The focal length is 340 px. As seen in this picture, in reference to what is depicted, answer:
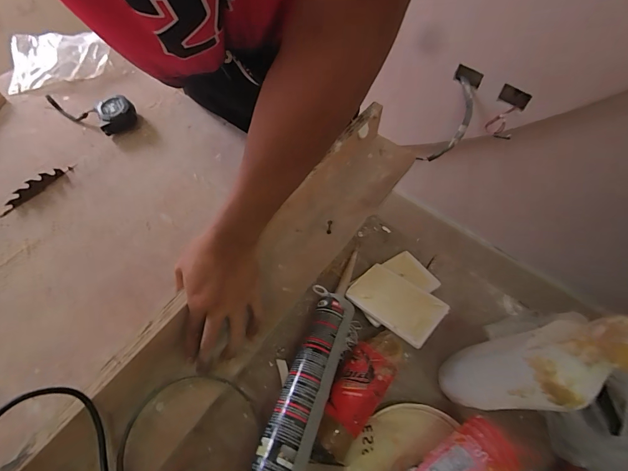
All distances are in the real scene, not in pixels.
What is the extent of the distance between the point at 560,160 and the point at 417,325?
0.942 metres

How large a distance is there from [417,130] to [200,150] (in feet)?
2.309

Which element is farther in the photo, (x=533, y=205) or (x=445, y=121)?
(x=533, y=205)

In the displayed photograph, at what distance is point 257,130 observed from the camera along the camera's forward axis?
31.6 cm

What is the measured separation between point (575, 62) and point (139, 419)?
44.13 inches

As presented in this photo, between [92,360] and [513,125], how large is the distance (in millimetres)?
1107

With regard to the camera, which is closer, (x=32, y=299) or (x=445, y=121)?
(x=32, y=299)

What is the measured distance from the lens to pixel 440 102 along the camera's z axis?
1.016 meters

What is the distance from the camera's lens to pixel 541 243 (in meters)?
1.207

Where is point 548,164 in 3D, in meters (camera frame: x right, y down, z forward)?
(0.760, -0.231, 1.093)

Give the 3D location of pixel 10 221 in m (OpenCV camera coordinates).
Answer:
(-0.501, -0.024, 0.558)

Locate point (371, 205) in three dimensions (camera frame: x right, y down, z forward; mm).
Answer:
(98, -51, 568)

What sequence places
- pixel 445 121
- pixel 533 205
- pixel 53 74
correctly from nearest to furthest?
pixel 53 74 → pixel 445 121 → pixel 533 205

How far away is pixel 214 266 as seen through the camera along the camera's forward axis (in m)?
0.393

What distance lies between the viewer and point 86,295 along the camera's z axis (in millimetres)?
500

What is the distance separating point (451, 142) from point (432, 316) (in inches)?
29.99

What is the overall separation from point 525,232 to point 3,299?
1.471m

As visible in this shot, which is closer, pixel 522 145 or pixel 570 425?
pixel 570 425

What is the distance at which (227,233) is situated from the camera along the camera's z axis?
15.42 inches

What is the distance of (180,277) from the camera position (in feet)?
1.366

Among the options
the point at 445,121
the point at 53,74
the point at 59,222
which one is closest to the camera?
the point at 59,222

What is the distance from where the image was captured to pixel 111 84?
72.1cm

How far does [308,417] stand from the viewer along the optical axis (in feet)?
1.197
